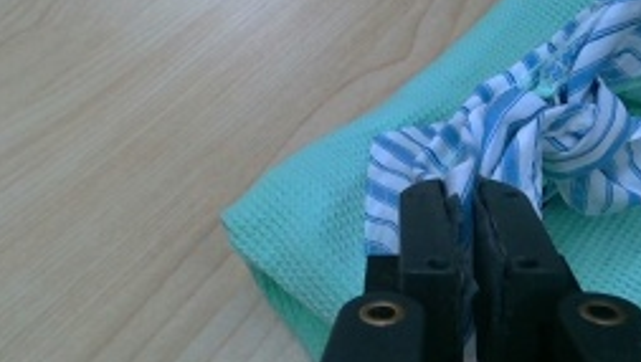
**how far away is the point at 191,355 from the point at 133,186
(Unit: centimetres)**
~6.7 centimetres.

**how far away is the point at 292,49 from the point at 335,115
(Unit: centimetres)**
~3.8 centimetres.

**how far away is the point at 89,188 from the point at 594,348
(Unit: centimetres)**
~18.7 centimetres.

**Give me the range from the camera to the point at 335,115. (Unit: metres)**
~0.206 metres.

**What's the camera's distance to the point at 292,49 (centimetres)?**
~22.6 centimetres.

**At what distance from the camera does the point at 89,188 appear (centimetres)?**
~20.7 centimetres.

